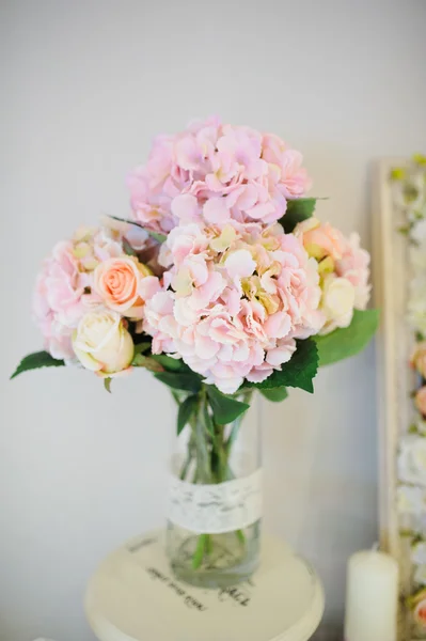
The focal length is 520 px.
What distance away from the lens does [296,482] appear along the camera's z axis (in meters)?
1.07

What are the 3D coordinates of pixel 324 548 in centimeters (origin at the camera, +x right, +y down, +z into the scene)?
(23, 47, 108)

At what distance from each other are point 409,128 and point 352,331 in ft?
1.64

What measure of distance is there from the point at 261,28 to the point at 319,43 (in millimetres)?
118

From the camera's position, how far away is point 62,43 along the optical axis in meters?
0.98

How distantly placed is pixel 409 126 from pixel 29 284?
2.66 ft

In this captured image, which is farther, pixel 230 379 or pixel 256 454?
pixel 256 454

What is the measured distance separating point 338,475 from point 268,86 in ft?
2.61

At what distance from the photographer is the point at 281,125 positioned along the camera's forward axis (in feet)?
3.34

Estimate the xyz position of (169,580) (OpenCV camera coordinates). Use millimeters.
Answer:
(-71, 423, 844)

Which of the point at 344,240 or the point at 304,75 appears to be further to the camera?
the point at 304,75

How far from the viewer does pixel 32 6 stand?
38.3 inches

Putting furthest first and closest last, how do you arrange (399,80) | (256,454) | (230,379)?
1. (399,80)
2. (256,454)
3. (230,379)

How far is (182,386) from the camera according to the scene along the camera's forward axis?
0.76m

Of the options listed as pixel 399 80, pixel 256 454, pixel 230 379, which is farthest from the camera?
pixel 399 80

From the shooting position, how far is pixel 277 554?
0.92 metres

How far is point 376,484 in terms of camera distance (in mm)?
1076

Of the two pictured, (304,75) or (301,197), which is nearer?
(301,197)

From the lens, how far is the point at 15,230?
99cm

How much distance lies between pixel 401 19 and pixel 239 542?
1011mm

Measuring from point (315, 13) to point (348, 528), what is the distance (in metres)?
1.03

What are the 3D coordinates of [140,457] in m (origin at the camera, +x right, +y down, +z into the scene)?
(-0.15, 0.28, 1.05)

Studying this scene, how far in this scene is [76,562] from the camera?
41.2 inches
